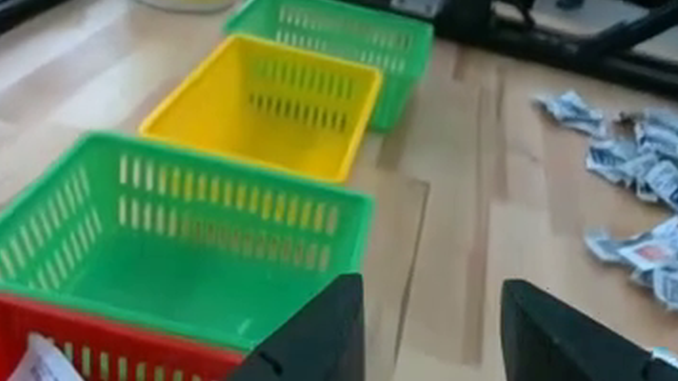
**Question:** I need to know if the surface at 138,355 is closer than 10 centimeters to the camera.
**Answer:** No.

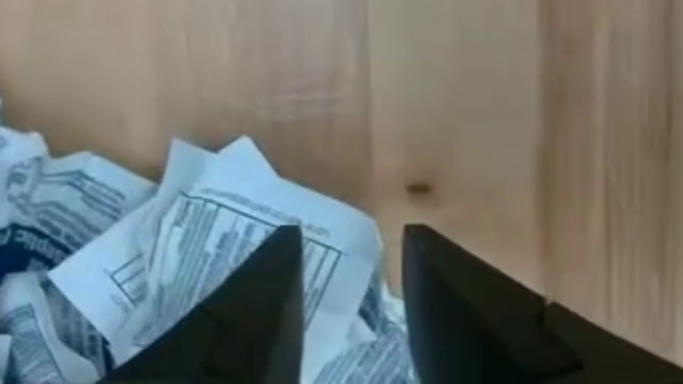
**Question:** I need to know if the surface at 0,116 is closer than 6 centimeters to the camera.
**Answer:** No.

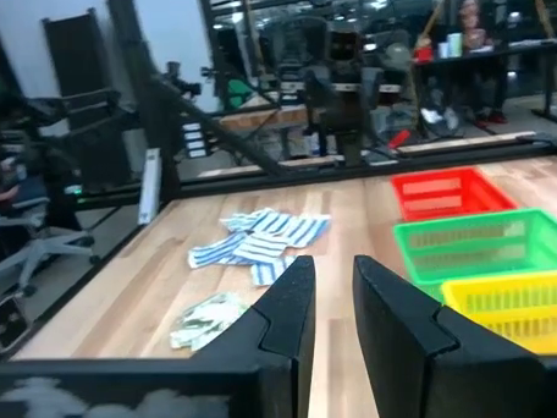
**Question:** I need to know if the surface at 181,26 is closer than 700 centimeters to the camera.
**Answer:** Yes.

